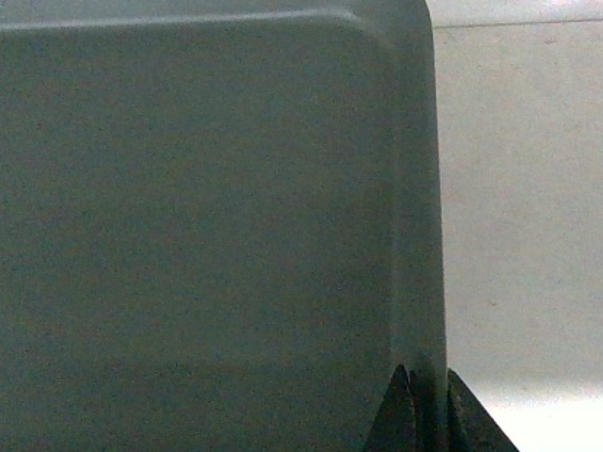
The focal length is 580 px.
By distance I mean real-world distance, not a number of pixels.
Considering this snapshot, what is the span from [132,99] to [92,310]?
0.066 m

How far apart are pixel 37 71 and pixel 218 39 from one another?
53 mm

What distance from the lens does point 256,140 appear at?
148mm

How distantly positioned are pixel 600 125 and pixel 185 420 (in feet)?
0.817

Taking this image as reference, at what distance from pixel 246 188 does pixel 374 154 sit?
0.102 ft

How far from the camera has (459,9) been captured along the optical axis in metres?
0.330

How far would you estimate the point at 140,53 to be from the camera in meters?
0.176

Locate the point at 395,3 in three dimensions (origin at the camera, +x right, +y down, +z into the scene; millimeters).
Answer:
(26, -60, 157)

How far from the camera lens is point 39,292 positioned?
129 millimetres

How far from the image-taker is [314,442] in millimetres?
99

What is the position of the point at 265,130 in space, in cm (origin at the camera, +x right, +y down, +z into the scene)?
(-0.9, -2.4, 14.9)

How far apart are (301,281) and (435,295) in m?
0.028

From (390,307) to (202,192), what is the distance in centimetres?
5.4

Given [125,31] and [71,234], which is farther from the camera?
[125,31]

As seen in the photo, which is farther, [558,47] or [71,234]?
[558,47]

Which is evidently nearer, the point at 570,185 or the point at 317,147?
the point at 317,147

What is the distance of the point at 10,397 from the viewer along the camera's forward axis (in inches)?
4.54

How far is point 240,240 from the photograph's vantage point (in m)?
0.129

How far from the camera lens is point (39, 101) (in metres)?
0.170

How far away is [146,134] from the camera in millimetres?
155

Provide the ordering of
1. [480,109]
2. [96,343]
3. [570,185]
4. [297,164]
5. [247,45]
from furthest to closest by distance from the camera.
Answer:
[480,109] > [570,185] > [247,45] > [297,164] > [96,343]

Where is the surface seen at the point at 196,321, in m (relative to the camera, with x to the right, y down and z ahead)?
(-0.021, 0.019, 0.118)

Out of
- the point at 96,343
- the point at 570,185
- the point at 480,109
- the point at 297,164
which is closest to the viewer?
the point at 96,343
